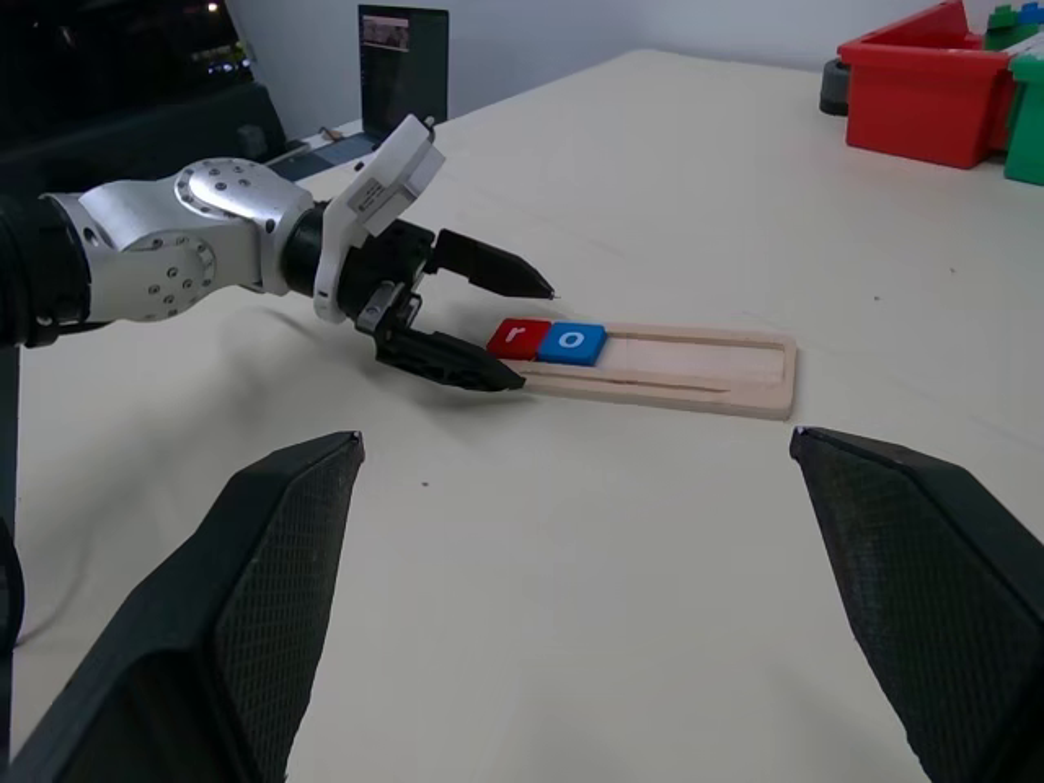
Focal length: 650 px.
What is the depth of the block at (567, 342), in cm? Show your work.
Real size ≈ 3.3 cm
Opposite edges: (543, 340), (602, 346)
Size in the image = √((602 - 543)² + (346 - 340)²) = 59 px
Distance = focal length × real size / size in the image = 650 × 3.3 / 59 = 36.4 cm
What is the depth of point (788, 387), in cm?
31.1
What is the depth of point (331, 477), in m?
0.086
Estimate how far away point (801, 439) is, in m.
0.103
